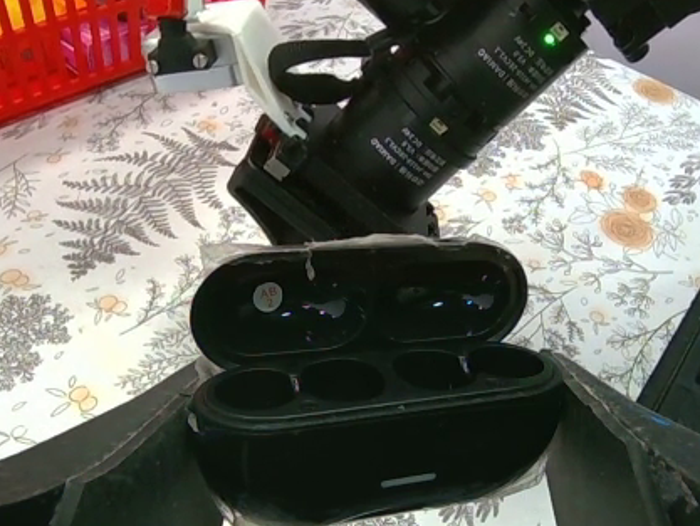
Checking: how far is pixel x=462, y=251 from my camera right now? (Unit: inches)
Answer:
5.0 inches
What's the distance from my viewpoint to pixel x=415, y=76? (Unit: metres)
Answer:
0.249 metres
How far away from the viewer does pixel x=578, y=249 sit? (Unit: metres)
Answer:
0.451 metres
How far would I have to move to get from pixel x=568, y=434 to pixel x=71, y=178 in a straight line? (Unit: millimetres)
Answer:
412 millimetres
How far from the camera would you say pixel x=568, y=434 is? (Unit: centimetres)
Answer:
12.0 centimetres
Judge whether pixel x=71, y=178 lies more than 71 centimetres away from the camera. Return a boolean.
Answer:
false
